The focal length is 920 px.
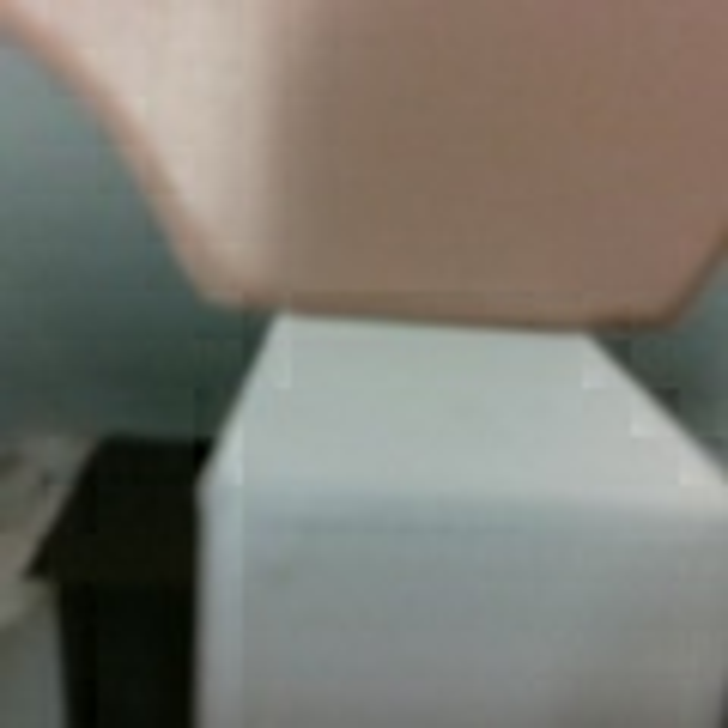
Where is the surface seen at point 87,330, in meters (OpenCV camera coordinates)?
(-0.039, -0.008, 0.119)

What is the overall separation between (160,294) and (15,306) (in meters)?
0.02

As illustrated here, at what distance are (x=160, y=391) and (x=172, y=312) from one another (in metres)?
0.01

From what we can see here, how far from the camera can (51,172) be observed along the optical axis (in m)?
0.11

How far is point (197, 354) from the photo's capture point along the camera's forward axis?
0.12 meters

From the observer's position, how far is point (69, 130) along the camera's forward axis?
0.369ft

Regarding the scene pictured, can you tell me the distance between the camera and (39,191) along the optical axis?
0.11 meters

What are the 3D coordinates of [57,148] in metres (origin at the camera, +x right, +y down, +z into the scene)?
(-0.041, -0.030, 0.113)

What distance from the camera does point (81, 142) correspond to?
0.11m

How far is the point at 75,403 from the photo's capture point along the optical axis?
0.397 ft

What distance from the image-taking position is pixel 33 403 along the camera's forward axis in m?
0.12

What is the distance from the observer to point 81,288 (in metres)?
0.12

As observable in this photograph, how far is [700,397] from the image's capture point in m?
0.12

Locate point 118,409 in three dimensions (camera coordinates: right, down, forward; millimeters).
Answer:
(-37, 2, 122)
